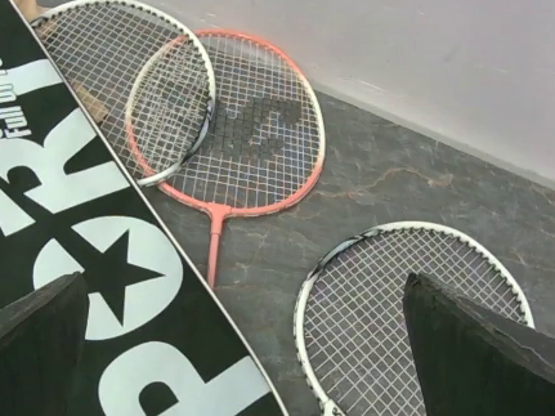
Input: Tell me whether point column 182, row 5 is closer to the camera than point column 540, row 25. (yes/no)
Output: no
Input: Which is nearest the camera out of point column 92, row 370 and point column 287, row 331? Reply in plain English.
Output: Point column 92, row 370 is in front.
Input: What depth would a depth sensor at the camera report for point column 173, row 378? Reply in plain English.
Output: Somewhere near 36.0 cm.
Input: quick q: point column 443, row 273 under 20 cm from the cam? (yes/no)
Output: no
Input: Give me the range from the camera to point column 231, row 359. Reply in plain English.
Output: It's roughly 37.7 cm from the lens.
